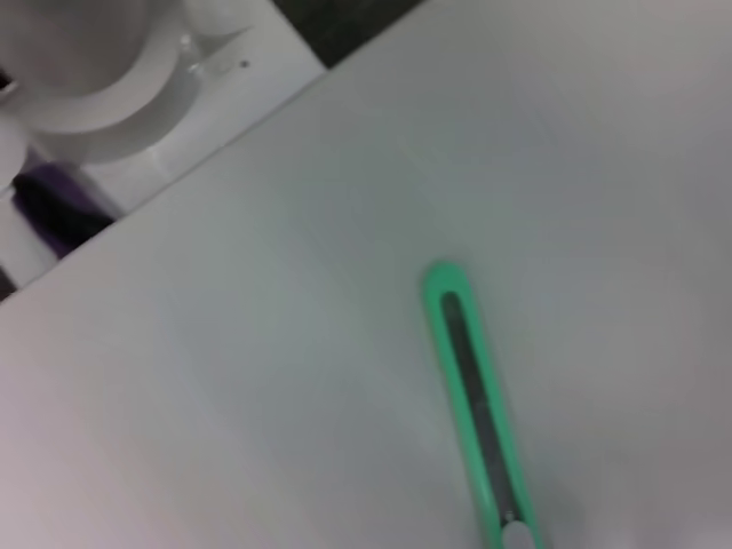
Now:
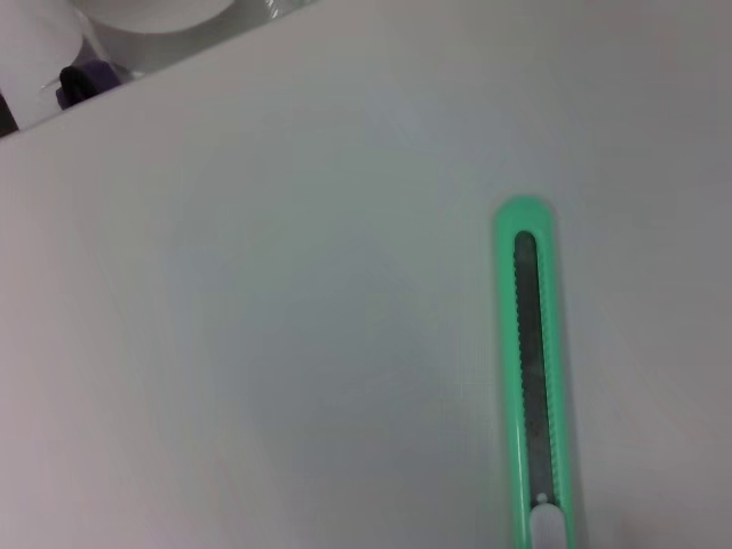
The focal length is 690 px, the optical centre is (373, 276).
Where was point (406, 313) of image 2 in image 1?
[364, 380]
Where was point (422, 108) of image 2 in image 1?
[343, 204]
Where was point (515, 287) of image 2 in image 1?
[450, 339]
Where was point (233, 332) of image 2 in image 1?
[222, 429]
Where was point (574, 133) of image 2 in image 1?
[474, 198]
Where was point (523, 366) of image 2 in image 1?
[470, 404]
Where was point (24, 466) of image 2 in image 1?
out of view
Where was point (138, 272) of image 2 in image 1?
[131, 396]
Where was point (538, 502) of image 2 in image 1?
[507, 520]
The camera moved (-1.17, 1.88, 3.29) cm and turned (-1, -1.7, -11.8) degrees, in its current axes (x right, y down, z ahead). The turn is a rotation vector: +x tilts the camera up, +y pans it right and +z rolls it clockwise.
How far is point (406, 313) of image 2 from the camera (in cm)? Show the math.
Match in image 1: (364, 380)
Lens distortion: small
Without the rotation = (364, 380) rotated by (1, 1.7, 11.8) degrees = (365, 366)
Shift in y = 366 - 313 = 53 px
Pixels from centre = 366 - 276 = 90 px
Depth = (focal length · move down - pixels from centre · move ahead) / shift = (690 · 1.88 - 90 · 3.29) / 53 = (1297.2 - 296.1) / 53 = 1001.1 / 53 = 18.9 cm
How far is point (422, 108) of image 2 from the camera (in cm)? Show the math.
Match in image 1: (343, 204)
Lens distortion: small
Without the rotation = (343, 204) rotated by (1, 1.7, 11.8) degrees = (380, 189)
Shift in y = 189 - 108 = 81 px
Pixels from centre = 189 - 276 = -87 px
Depth = (focal length · move down - pixels from centre · move ahead) / shift = (690 · 1.88 - (-87) · 3.29) / 81 = (1297.2 - (-286.23)) / 81 = 1583.43 / 81 = 19.5 cm
